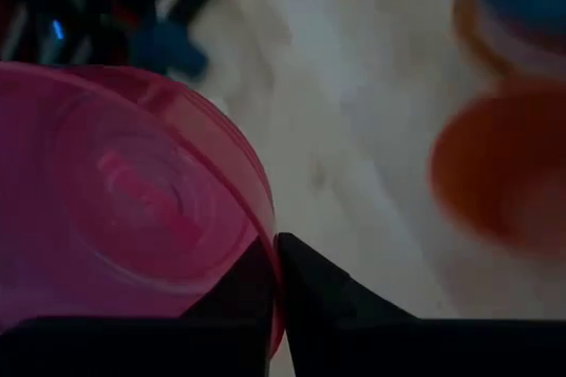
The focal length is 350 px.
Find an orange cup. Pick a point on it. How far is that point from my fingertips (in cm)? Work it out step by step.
Where the fingertips would meet: at (273, 247), depth ≈ 10.9 cm
Orange cup: at (505, 148), depth ≈ 22.0 cm
Forward = object depth − fingertip depth = 22.0 − 10.9 = 11.1 cm
Right of the fingertips ≈ 16.1 cm
Down from the fingertips ≈ -4.5 cm
Straight-line distance = √(forward² + right² + down²) = √(11.1² + 16.1² + (-4.5)²) = 20.1 cm
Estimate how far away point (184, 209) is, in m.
0.141
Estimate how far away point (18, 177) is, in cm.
13.8
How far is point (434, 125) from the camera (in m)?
0.256
